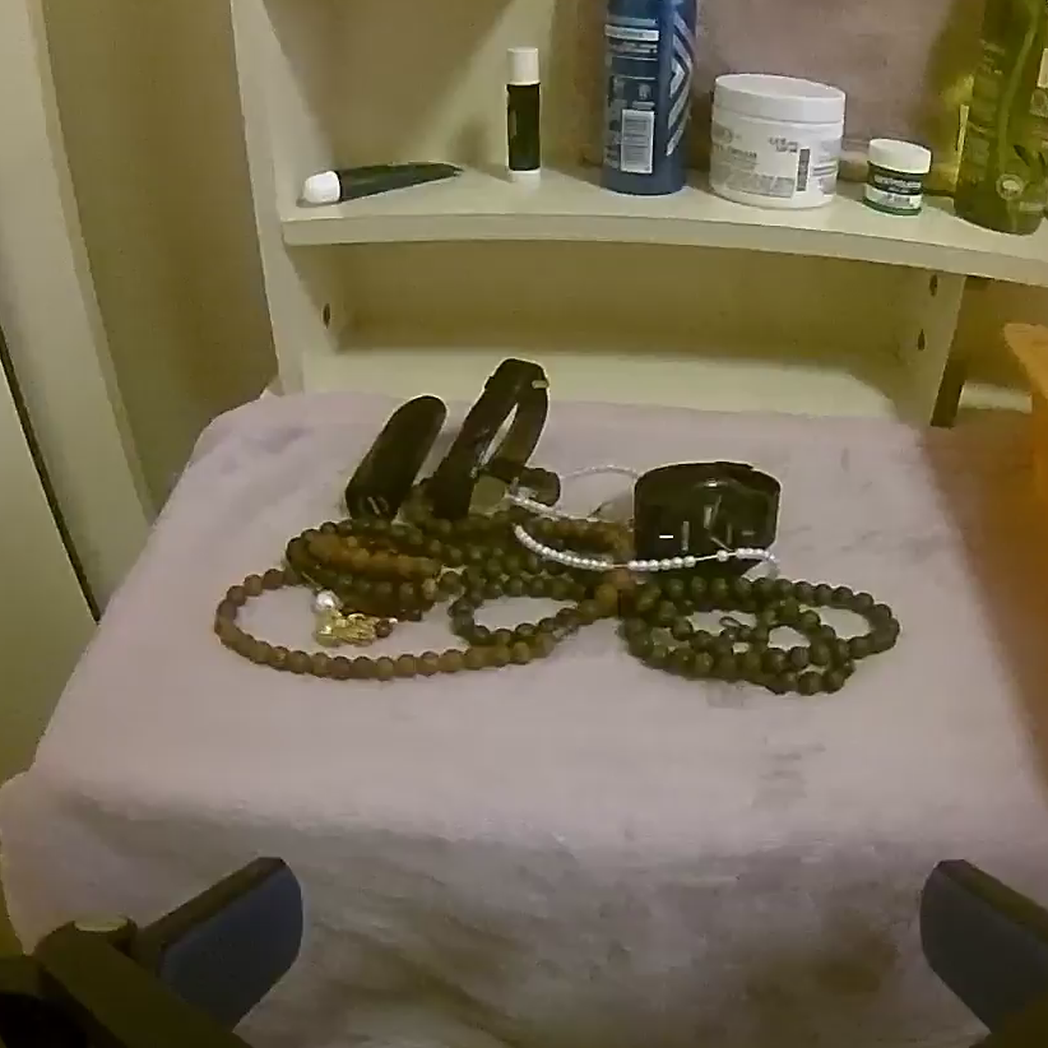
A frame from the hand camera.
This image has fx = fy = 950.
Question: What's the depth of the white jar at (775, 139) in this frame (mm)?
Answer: 381 mm

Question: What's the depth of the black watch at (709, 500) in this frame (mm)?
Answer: 342 mm

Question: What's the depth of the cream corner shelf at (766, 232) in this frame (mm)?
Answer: 394 mm

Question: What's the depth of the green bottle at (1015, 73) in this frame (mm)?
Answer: 360 mm

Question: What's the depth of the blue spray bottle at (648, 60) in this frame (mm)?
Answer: 365 mm

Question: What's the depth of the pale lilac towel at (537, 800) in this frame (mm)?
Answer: 280 mm

